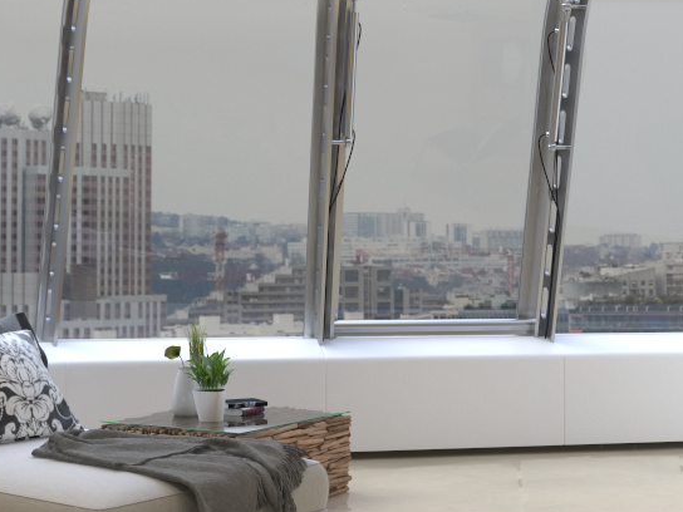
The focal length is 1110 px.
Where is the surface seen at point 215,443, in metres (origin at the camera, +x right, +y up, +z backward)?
(-0.48, -0.72, -4.27)

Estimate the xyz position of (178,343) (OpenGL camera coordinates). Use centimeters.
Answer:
(-101, -54, -695)

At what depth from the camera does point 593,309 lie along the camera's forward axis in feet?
25.1

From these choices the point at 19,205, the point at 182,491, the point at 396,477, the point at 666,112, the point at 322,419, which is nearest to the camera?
the point at 182,491

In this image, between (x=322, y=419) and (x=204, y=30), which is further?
(x=204, y=30)

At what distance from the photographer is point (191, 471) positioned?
12.8 feet

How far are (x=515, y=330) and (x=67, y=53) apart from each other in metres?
3.35

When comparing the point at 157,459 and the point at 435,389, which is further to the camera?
the point at 435,389

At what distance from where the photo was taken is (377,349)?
23.0 feet

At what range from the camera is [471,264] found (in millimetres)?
7406

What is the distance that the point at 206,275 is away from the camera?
23.4 ft

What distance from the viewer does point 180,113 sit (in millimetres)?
6831

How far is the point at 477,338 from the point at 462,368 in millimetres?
380

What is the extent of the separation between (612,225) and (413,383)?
1.80 meters

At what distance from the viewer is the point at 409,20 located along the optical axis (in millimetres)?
6900

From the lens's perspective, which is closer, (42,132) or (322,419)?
(322,419)

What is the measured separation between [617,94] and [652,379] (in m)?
1.88

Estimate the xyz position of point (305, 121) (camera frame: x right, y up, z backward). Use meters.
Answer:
(-0.22, 0.85, -6.97)

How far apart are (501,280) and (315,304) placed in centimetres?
128

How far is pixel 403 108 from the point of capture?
705 centimetres

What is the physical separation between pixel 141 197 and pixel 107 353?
0.98 meters

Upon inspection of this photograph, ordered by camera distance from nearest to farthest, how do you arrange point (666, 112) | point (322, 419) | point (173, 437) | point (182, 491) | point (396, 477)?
point (182, 491)
point (173, 437)
point (322, 419)
point (396, 477)
point (666, 112)

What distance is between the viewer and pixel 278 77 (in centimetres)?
687
